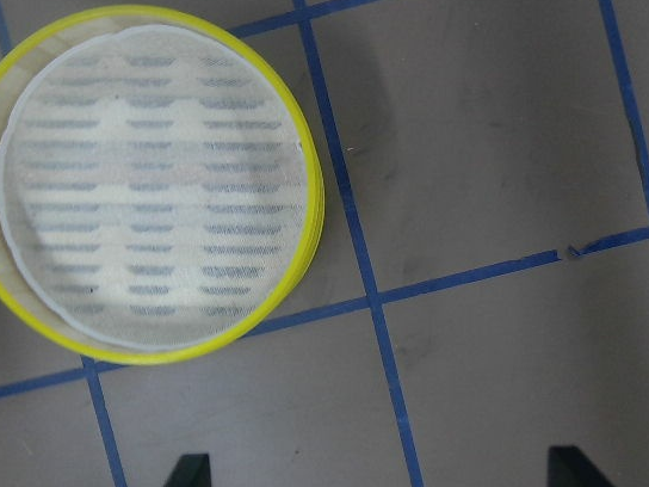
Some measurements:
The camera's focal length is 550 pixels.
**Give the depth of the spot at x=415, y=131 relative to the camera. Give it in cm.**
44.7 cm.

**What's the straight distance from the spot at x=143, y=297 over to the spot at x=500, y=402? Give it in cm.**
29.4 cm.

**Give the depth of the spot at x=143, y=297 relative to the camera. Give it in cm.**
37.4 cm.

